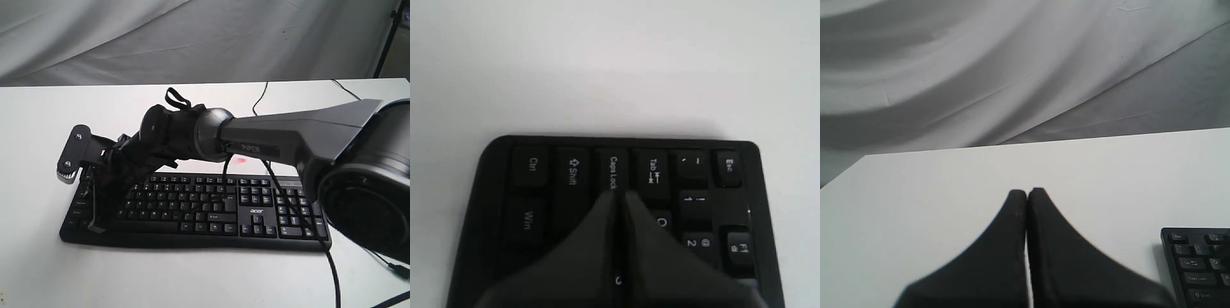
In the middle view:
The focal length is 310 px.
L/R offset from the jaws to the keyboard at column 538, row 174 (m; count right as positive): -0.04
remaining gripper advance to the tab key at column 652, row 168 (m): 0.04
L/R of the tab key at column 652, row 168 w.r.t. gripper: right
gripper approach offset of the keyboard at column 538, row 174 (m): 0.03
